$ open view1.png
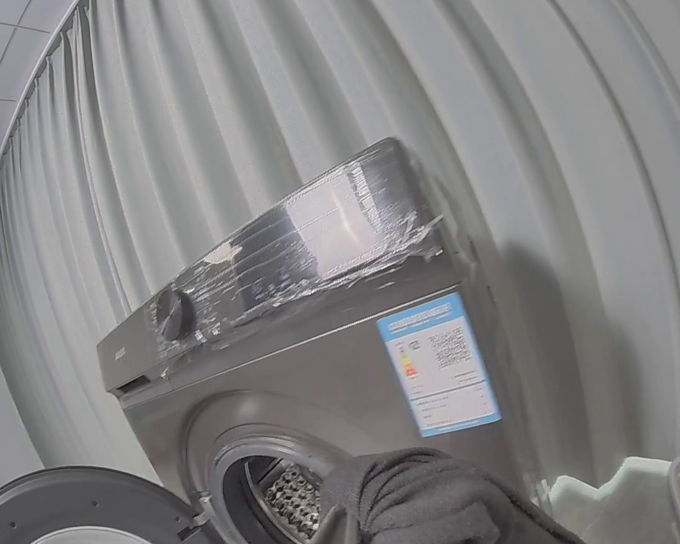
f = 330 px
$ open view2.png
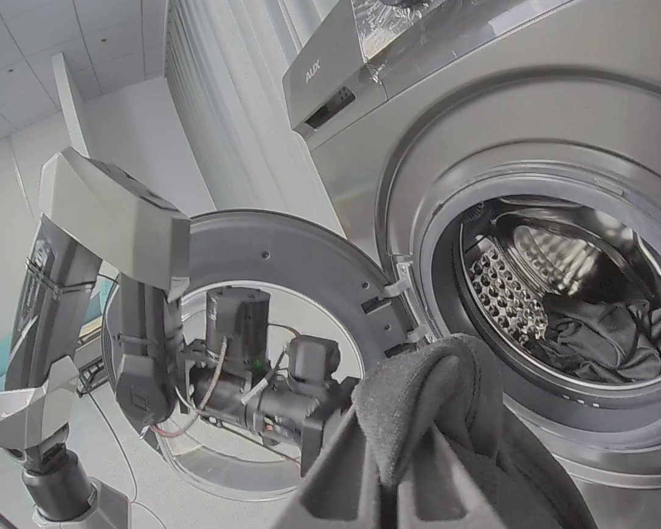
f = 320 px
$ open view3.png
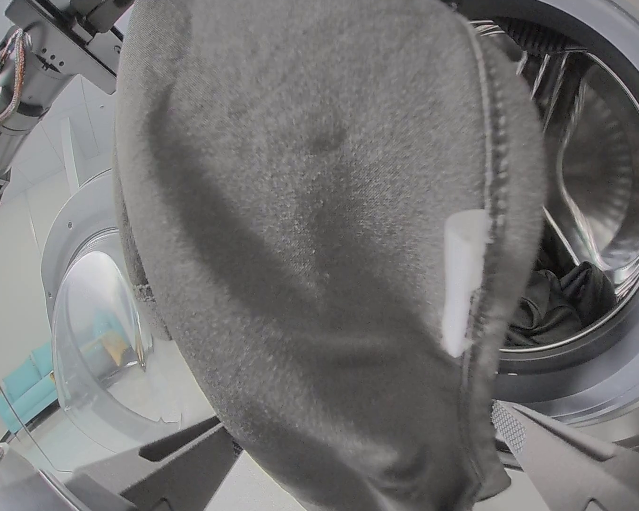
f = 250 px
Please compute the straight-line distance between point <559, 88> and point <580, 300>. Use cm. ~29.0 cm.
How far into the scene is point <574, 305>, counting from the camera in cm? ~18.6 cm.
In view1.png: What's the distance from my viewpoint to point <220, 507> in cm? ~41.3 cm.
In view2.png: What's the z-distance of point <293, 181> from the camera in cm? ~174.2 cm.
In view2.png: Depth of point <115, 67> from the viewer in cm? ~309.7 cm.
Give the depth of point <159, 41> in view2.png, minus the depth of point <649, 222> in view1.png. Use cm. 248.5 cm.
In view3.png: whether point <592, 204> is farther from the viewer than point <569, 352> Yes.
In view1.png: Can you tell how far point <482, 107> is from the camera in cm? ~67.7 cm.
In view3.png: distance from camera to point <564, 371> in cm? ~11.8 cm.
